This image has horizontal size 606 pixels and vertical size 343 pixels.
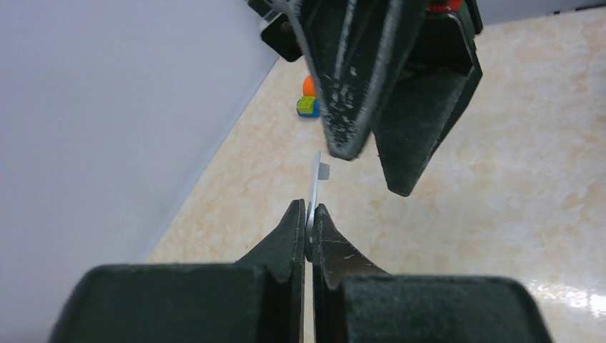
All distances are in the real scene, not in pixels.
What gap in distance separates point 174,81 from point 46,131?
0.25 meters

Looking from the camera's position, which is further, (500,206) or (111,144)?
(111,144)

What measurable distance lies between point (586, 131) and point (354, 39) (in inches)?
17.41

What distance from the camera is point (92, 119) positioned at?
1.771ft

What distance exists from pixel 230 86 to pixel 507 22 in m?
0.62

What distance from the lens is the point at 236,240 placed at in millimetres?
549

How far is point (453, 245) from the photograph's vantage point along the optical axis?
0.39 meters

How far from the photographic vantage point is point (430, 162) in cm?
47.5

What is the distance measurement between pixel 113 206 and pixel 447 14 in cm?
63.6

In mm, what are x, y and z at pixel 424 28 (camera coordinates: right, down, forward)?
(56, -68, 146)

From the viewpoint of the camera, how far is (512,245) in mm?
361

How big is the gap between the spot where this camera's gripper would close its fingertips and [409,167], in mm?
58

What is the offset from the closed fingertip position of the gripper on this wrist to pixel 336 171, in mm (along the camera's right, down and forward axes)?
(51, -20, 397)

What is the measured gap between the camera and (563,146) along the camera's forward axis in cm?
40.4

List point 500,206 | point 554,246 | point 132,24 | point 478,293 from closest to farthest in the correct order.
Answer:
point 478,293 < point 554,246 < point 500,206 < point 132,24

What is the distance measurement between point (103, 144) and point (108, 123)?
40 millimetres

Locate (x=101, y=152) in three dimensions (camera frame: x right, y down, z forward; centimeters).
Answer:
(-37.5, -3.5, 55.7)

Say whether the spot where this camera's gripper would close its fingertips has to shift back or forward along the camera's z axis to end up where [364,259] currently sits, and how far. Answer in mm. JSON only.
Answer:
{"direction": "back", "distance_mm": 65}

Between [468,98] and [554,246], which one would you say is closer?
[468,98]

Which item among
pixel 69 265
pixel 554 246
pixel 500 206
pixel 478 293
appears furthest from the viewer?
pixel 69 265

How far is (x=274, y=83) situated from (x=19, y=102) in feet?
1.68

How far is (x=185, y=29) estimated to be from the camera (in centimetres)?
67.0

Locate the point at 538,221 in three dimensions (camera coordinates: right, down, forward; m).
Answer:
(0.275, 0.059, 0.364)

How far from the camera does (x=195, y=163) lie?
720mm

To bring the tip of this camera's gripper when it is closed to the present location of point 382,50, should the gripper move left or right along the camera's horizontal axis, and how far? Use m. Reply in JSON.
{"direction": "right", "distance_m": 0.027}

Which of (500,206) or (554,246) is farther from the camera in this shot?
(500,206)

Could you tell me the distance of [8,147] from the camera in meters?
0.46
